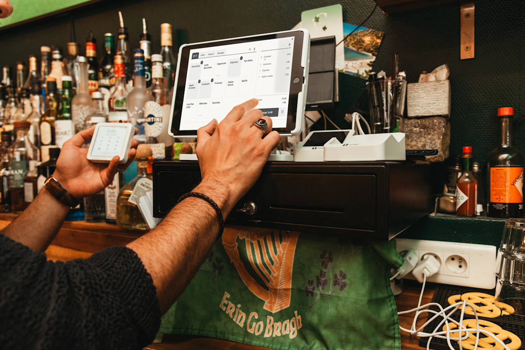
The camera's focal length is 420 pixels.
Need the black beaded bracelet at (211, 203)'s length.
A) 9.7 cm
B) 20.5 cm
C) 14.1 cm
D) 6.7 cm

D

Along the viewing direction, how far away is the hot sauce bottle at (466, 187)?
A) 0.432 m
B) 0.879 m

B

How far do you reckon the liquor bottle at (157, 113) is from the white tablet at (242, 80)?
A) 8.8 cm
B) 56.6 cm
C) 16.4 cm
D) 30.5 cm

D

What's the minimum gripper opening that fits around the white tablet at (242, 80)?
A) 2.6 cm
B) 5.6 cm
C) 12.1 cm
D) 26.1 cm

D

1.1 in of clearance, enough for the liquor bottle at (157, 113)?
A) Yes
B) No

B

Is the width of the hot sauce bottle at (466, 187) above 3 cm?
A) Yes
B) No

A

